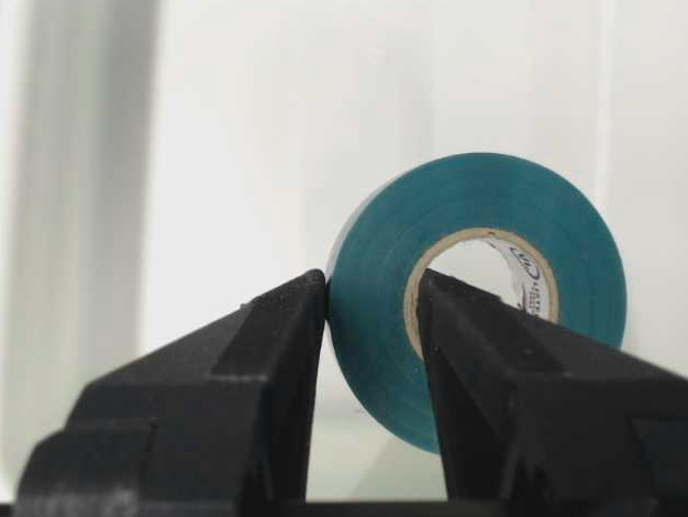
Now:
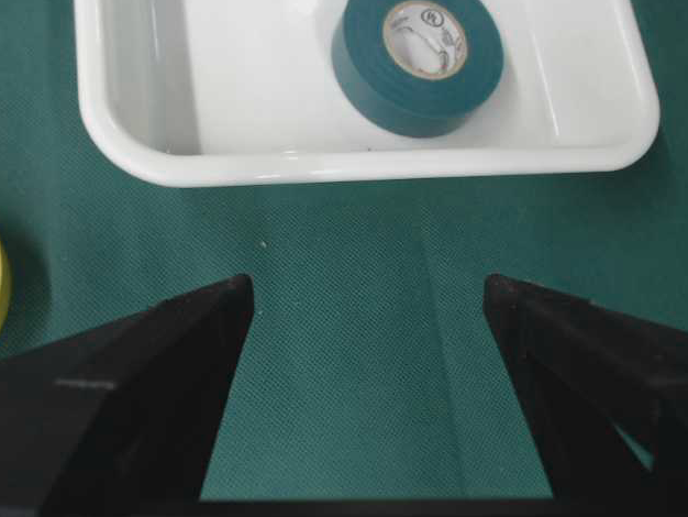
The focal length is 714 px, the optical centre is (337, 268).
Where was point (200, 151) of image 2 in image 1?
hidden
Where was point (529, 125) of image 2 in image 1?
hidden
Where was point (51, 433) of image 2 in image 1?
on the gripper
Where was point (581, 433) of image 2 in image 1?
on the gripper
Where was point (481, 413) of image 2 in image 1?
out of view
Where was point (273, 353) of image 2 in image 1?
out of view
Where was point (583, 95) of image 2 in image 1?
hidden
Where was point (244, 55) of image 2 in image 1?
[226, 278]
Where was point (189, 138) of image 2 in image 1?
hidden
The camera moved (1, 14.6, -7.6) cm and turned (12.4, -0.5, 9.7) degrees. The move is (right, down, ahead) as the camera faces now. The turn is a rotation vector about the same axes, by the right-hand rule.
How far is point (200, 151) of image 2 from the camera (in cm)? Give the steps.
In image 1: hidden, so can't triangulate
Depth by eye ≈ 28.1 cm
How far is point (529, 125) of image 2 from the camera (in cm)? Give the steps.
In image 1: hidden, so can't triangulate
Depth by eye ≈ 32.4 cm
